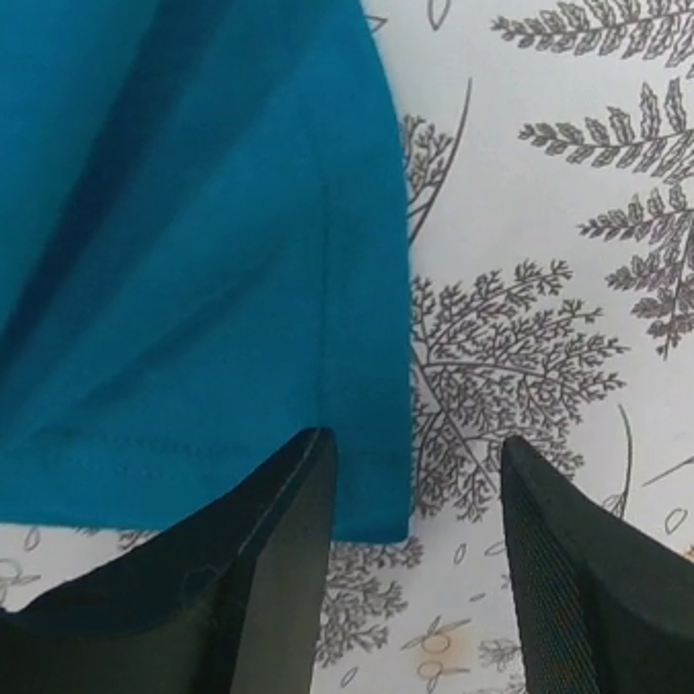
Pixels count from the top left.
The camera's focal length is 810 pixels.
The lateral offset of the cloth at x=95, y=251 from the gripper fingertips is 5 cm left.
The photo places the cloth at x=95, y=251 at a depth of 13 cm.
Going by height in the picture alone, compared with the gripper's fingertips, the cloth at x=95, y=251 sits higher.
